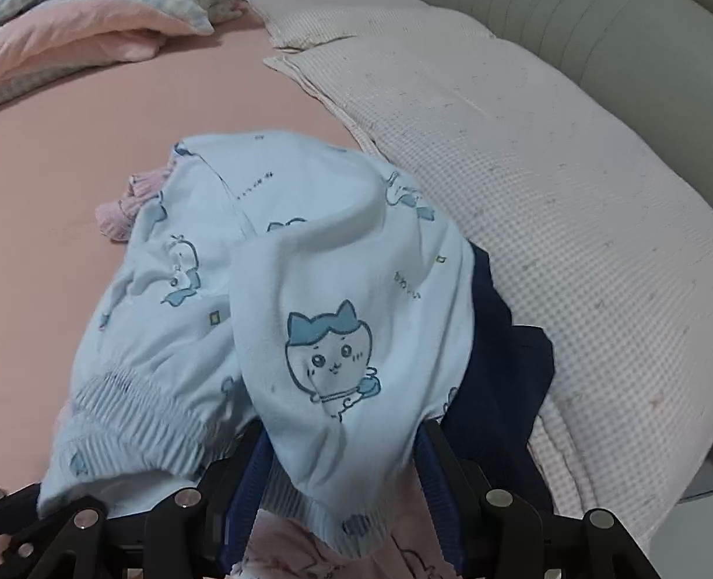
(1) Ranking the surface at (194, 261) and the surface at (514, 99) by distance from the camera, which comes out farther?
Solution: the surface at (514, 99)
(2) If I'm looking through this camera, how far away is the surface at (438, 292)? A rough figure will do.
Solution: around 15 cm
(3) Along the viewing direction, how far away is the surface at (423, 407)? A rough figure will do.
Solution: around 13 cm
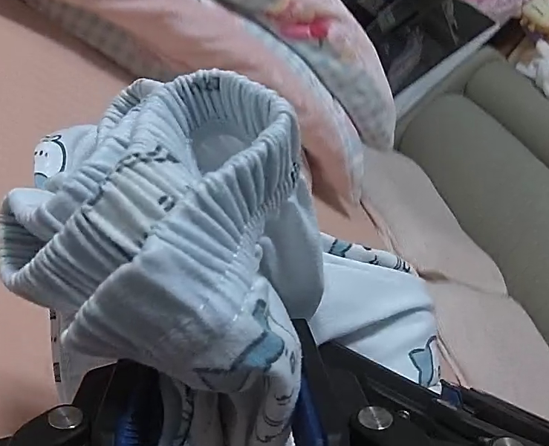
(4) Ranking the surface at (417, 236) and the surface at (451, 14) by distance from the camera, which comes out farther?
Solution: the surface at (451, 14)
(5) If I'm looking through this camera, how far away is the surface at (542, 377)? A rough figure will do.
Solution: around 87 cm
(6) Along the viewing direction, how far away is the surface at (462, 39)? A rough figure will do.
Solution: around 195 cm
